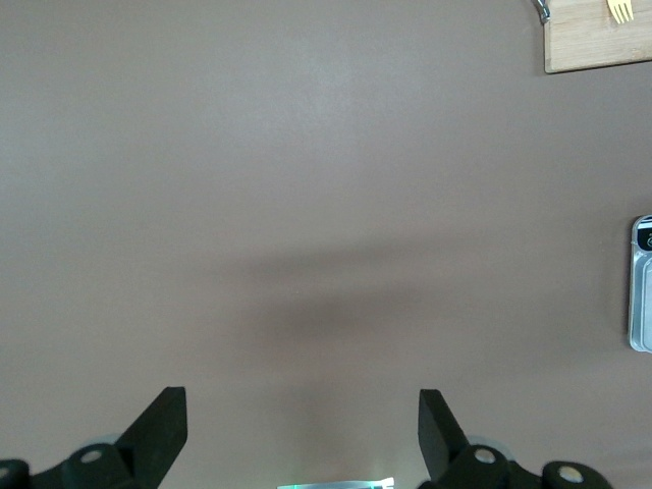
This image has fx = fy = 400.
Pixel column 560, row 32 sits 49.5 centimeters from the camera.
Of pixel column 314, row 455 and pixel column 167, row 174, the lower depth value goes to pixel column 167, row 174.
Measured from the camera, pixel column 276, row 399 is 61.8 centimeters away.
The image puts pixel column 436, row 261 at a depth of 56.6 centimeters.
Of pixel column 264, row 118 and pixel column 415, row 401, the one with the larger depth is pixel column 415, row 401.
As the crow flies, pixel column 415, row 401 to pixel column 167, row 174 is 50.0 centimeters.
